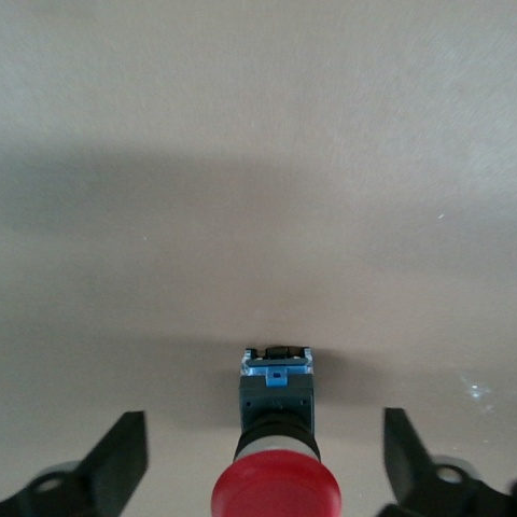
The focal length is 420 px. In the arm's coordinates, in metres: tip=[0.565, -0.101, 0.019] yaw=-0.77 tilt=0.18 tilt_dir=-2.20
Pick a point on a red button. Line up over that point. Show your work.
Red button: pixel (271, 484)
Spot straight below the gripper: (266, 420)
Error right in the image ≈ 0.004 m
Error up in the image ≈ 0.005 m (as if seen from straight overhead; perspective puts the point's pixel below the landing spot)
Image right, in the arm's axes = (cos(yaw), sin(yaw)) = (cos(-0.77), sin(-0.77)) = (0.718, -0.696)
Image up, in the arm's axes = (-sin(yaw), cos(yaw)) = (0.696, 0.718)
Move = error right * image right + error up * image up = 0.004 * (0.718, -0.696) + 0.005 * (0.696, 0.718) = (0.006, 0.001) m
New position = tip + move = (0.565, -0.101) + (0.006, 0.001) = (0.571, -0.100) m
Distance to move = sqrt(0.006^2 + 0.001^2) = 0.006 m
Lined up before moving (within 0.02 m)? 0.006 < 0.02, so yes
